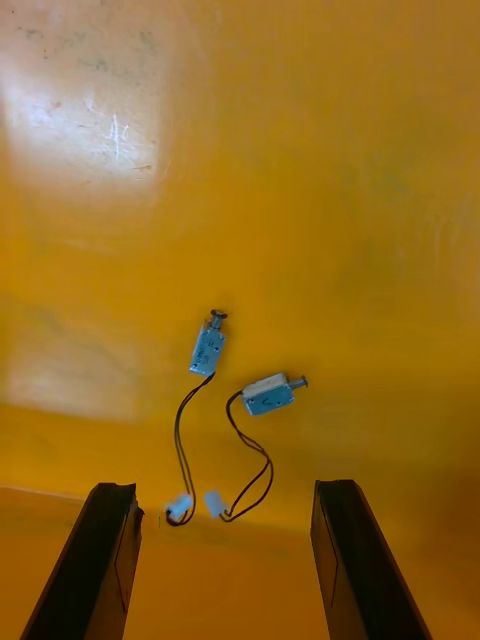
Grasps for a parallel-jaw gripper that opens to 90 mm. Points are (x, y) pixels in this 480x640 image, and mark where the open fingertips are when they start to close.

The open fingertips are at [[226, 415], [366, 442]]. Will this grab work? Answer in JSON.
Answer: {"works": false, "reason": "slips"}

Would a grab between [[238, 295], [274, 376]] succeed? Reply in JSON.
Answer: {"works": false, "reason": "finger_hits_object"}

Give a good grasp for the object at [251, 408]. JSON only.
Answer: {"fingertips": [[260, 357], [286, 417]]}

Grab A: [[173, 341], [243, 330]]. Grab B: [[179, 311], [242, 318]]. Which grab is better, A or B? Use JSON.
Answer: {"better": "A", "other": "slips"}

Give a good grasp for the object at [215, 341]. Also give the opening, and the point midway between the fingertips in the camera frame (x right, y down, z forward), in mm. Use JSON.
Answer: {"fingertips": [[171, 333], [248, 346]], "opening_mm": 34, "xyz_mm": [-9, 13, 169]}

